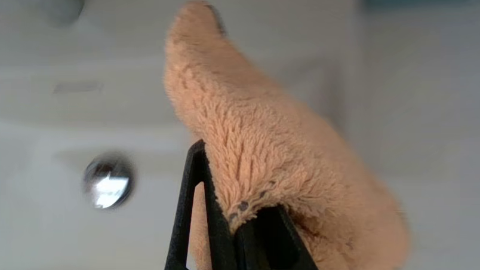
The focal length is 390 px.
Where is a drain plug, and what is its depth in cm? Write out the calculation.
Pixel: (107, 180)
Edges: (101, 156), (118, 207)
Span in the image = √((118 − 101)² + (207 − 156)²) = 54 px
Physical span ≈ 7.8 cm
Depth = focal length × physical span / span in the image = 390 × 7.8 / 54 = 56.3 cm
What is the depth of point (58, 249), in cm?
55.2
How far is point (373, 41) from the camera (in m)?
0.36
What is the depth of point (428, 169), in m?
0.34
